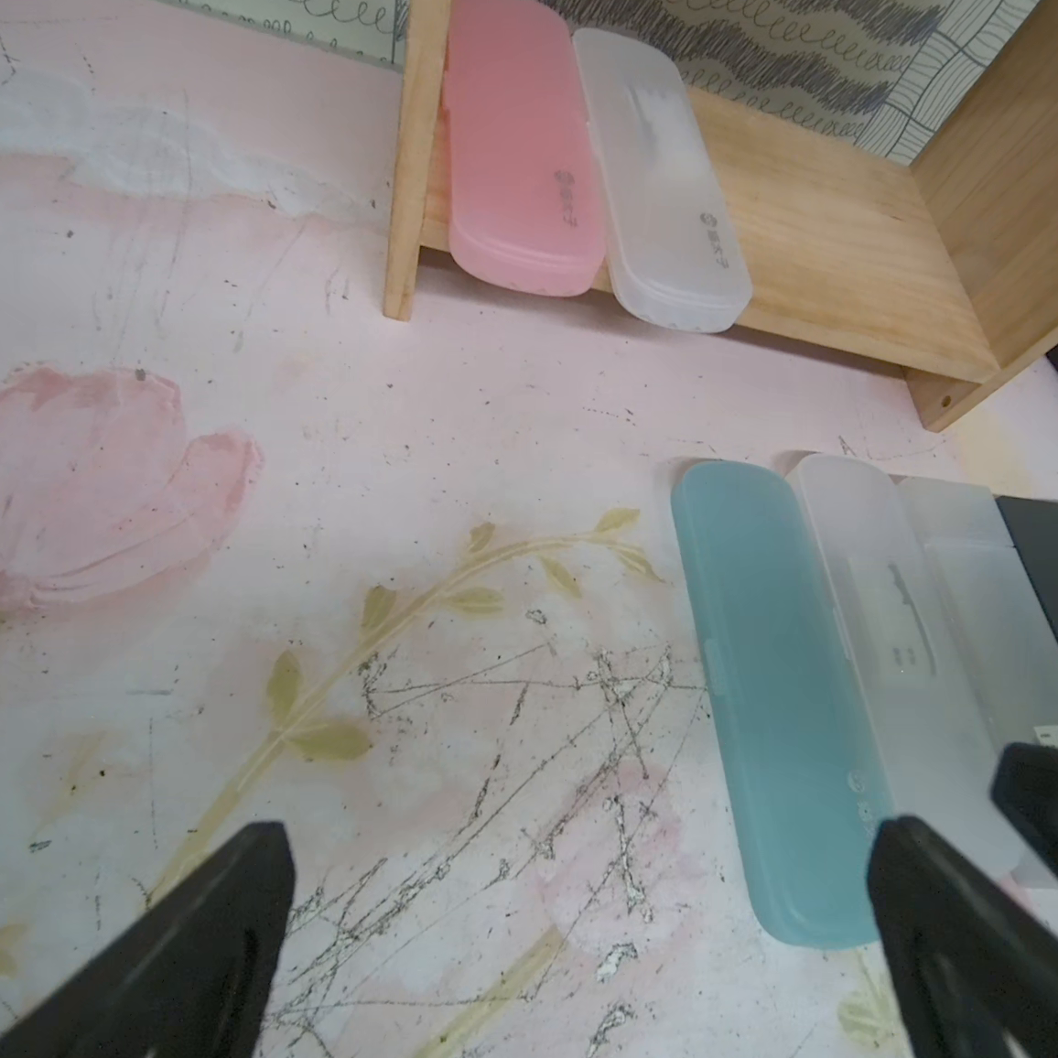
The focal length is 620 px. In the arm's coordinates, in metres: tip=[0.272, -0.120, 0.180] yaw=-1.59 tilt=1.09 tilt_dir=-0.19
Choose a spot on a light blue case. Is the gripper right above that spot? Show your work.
Light blue case: at (785, 701)
Going straight down, the gripper lands at: (443, 910)
Gap right in the image ≈ 0.150 m
Gap up in the image ≈ 0.081 m
Image right, in the arm's axes = (cos(yaw), sin(yaw)) = (cos(-1.59), sin(-1.59)) = (-0.019, -1.000)
Image up, in the arm's axes = (-sin(yaw), cos(yaw)) = (1.000, -0.019)
Move = gap right × image right + gap up × image up = 0.150 × (-0.019, -1.000) + 0.081 × (1.000, -0.019) = (0.078, -0.152) m
Target = tip + move = (0.272, -0.120) + (0.078, -0.152) = (0.350, -0.272) m
Distance to move = √(0.078² + (-0.152)²) = 0.171 m
Lined up (within 0.02 m)? 0.171 ≥ 0.02, so no
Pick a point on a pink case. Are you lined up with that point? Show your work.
Pink case: at (529, 210)
Going straight down, the gripper lands at: (443, 910)
Gap right in the image ≈ -0.005 m (measured in the arm's xy plane; from this camera angle, the point appears right of the landing spot)
Gap up in the image ≈ 0.258 m
Image right, in the arm's axes = (cos(yaw), sin(yaw)) = (cos(-1.59), sin(-1.59)) = (-0.019, -1.000)
Image up, in the arm's axes = (-sin(yaw), cos(yaw)) = (1.000, -0.019)
Move = gap right × image right + gap up × image up = -0.005 × (-0.019, -1.000) + 0.258 × (1.000, -0.019) = (0.258, 0.000) m
Target = tip + move = (0.272, -0.120) + (0.258, 0.000) = (0.530, -0.120) m
Distance to move = √(0.258² + 0.000²) = 0.258 m
Lined up (within 0.02 m)? 0.258 ≥ 0.02, so no
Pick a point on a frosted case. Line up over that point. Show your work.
Frosted case: at (681, 282)
Going straight down, the gripper lands at: (443, 910)
Gap right in the image ≈ 0.073 m
Gap up in the image ≈ 0.244 m
Image right, in the arm's axes = (cos(yaw), sin(yaw)) = (cos(-1.59), sin(-1.59)) = (-0.019, -1.000)
Image up, in the arm's axes = (-sin(yaw), cos(yaw)) = (1.000, -0.019)
Move = gap right × image right + gap up × image up = 0.073 × (-0.019, -1.000) + 0.244 × (1.000, -0.019) = (0.243, -0.078) m
Target = tip + move = (0.272, -0.120) + (0.243, -0.078) = (0.515, -0.198) m
Distance to move = √(0.243² + (-0.078)²) = 0.255 m
Lined up already (within 0.02 m)? 0.255 ≥ 0.02, so no
